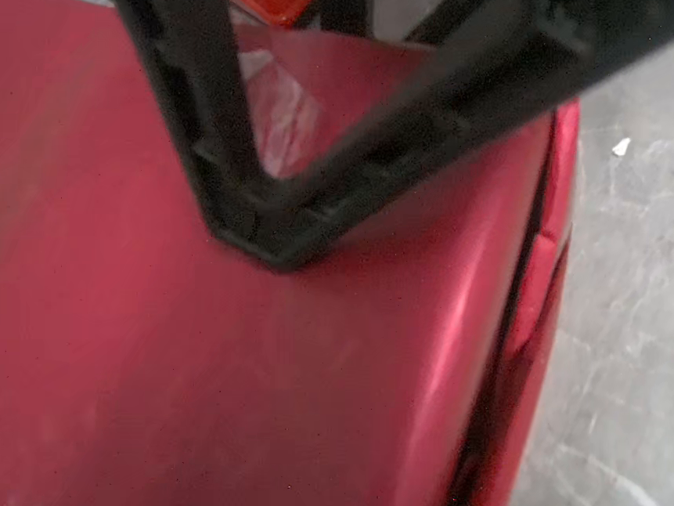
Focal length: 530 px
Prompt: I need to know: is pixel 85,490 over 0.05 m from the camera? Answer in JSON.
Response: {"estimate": true}

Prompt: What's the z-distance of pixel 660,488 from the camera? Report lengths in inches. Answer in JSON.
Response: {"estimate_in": 4.5}

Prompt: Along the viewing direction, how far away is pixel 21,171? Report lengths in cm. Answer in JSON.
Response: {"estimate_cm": 12.7}

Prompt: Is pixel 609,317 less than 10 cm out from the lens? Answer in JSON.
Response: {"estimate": false}

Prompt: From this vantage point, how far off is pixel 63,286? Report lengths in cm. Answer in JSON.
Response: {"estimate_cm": 11.0}

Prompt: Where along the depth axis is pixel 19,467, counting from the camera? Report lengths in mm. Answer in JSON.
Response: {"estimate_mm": 100}

